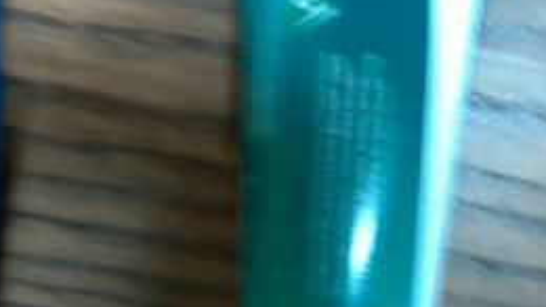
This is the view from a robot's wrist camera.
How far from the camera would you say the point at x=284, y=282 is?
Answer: That's 7.7 cm.
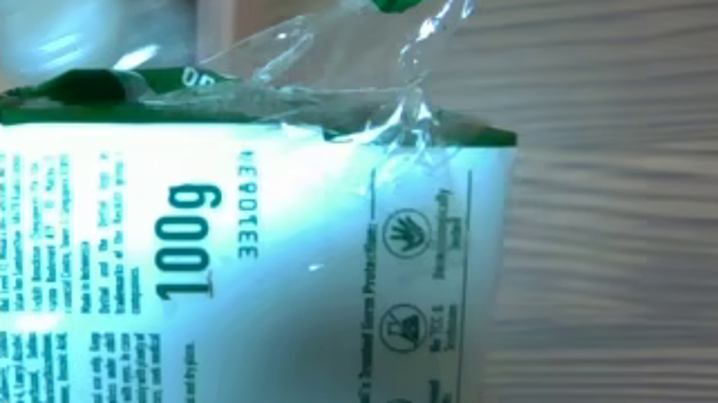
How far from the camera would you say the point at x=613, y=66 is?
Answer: That's 33.3 cm.
